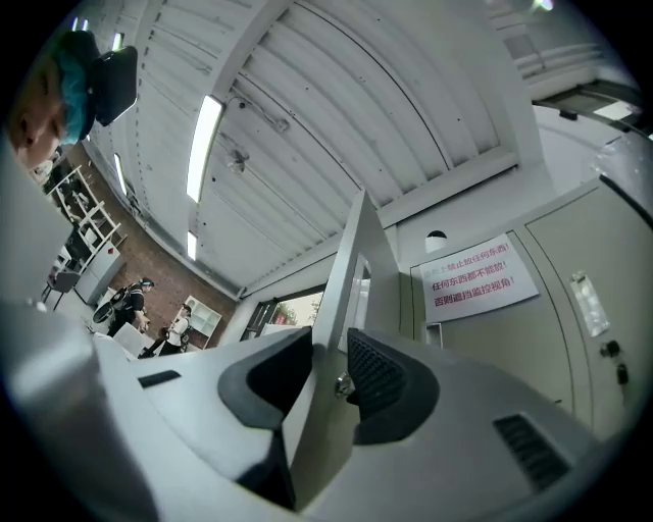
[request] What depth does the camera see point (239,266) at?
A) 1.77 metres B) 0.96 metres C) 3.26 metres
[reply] C
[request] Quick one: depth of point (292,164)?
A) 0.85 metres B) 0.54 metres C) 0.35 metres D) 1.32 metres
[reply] D
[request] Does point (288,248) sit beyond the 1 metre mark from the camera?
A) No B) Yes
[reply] B
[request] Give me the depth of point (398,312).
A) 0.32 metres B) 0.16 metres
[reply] A
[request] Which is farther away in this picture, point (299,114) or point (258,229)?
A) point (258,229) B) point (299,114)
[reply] A
